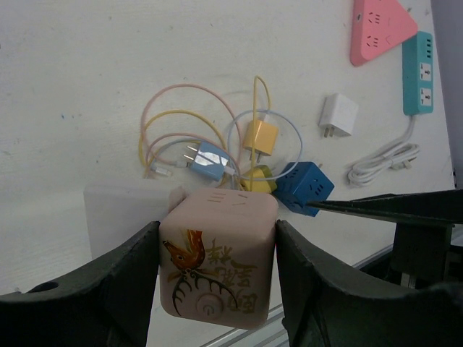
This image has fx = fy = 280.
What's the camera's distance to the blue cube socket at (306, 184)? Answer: 40.3 cm.
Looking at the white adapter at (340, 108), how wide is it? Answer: 5.6 cm.
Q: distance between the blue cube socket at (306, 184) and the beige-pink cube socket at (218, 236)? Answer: 29.7 cm.
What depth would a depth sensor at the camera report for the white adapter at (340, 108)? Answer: 46.3 cm.
